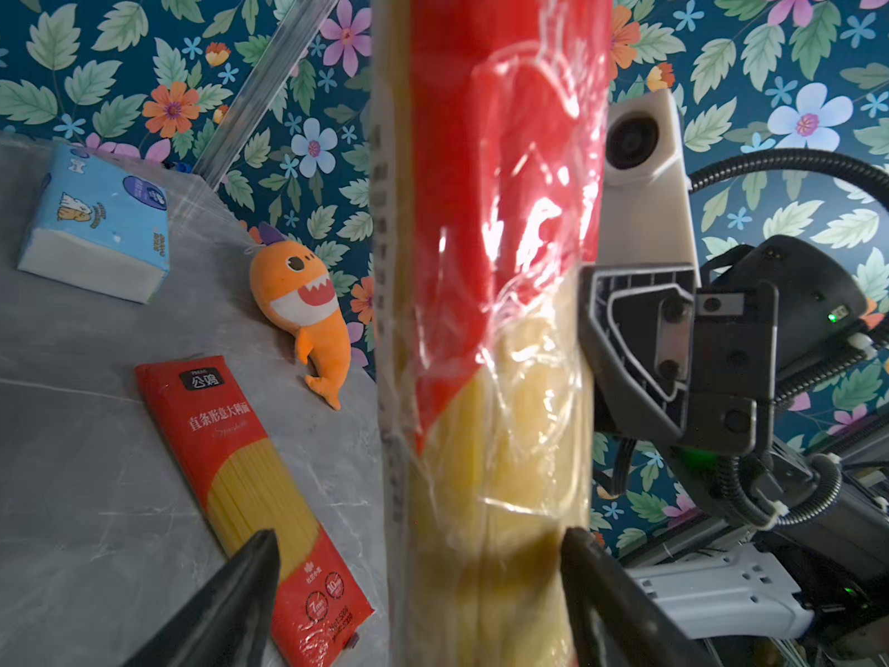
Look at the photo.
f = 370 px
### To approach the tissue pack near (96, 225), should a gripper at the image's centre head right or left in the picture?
Left

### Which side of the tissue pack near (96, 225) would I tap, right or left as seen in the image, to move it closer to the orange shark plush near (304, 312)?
Left

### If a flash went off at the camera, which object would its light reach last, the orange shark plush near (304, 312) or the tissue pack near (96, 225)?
The orange shark plush

